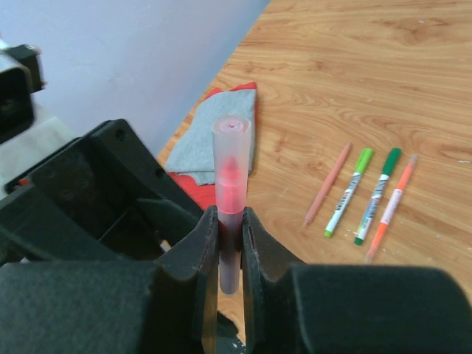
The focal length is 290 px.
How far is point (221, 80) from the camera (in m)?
0.73
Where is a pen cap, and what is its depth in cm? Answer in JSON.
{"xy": [231, 129], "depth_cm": 9.2}
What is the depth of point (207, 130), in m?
0.58
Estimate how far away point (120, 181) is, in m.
0.17
